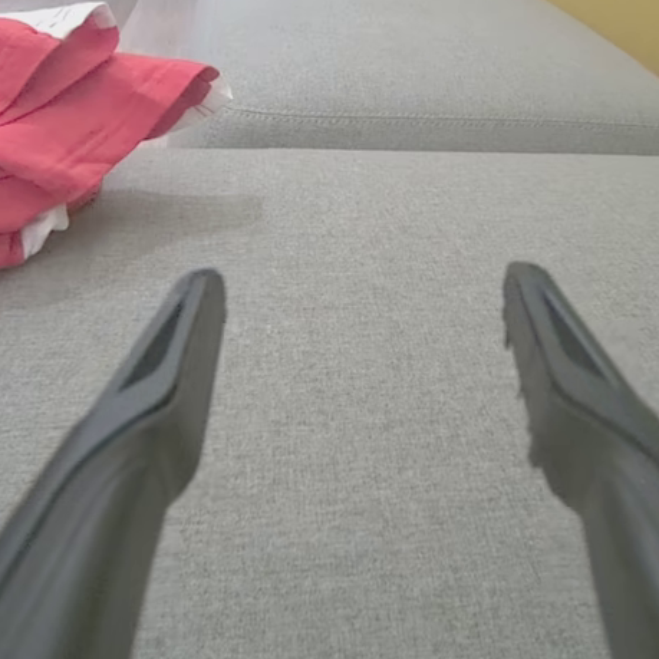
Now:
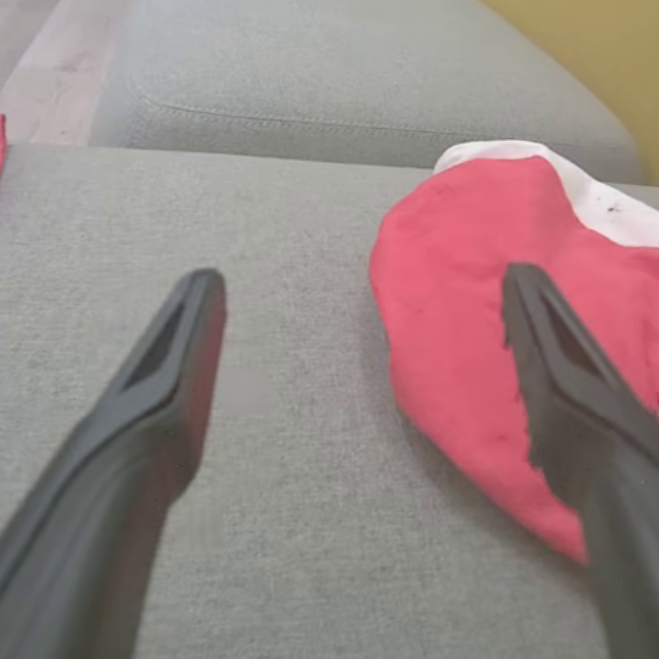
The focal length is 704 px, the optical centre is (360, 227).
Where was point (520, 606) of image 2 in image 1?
hidden
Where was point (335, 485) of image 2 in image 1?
[437, 429]
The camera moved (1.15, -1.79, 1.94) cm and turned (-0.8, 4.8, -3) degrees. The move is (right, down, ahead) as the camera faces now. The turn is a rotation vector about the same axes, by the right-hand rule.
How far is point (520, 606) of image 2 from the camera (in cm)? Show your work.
Match in image 1: hidden, so can't triangulate
Depth ≈ 22.0 cm
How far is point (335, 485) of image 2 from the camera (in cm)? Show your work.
Match in image 1: (437, 429)
Lens distortion: small
Without the rotation = (437, 429) rotated by (0.8, -4.8, 3) degrees = (367, 420)
Disparity in y = 420 − 485 = -65 px
Pixels from centre = 420 − 227 = 193 px
Depth = (focal length × move down − pixels from centre × move ahead) ÷ disparity = (704 × (-1.79) − 193 × 1.94) ÷ (-65) = (-1260.16 − 374.42) ÷ (-65) = -1634.58 ÷ (-65) = 25.1 cm
